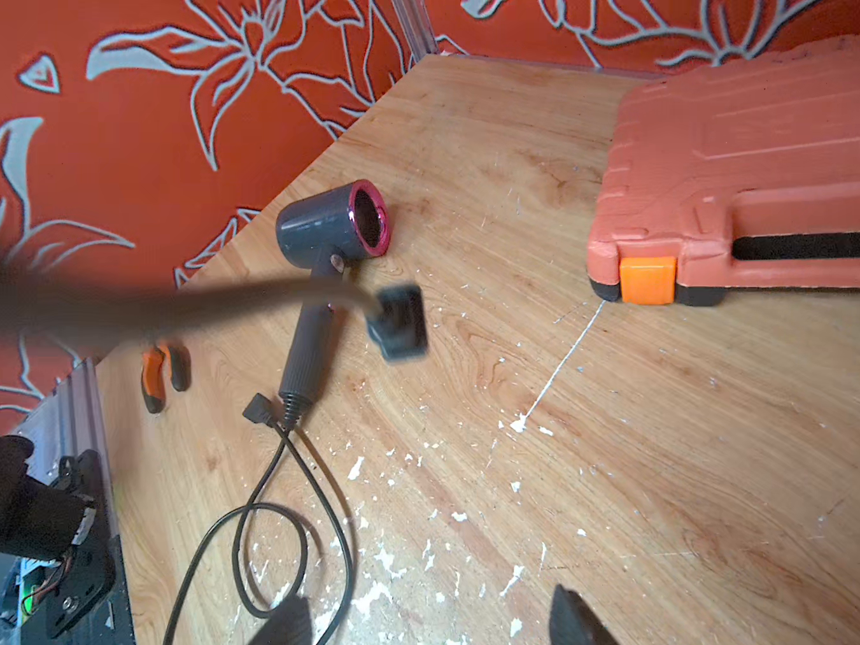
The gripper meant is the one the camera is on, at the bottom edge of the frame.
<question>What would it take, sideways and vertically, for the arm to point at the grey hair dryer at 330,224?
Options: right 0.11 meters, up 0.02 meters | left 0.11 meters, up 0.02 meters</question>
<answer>left 0.11 meters, up 0.02 meters</answer>
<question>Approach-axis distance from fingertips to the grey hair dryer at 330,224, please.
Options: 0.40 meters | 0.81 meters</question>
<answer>0.40 meters</answer>
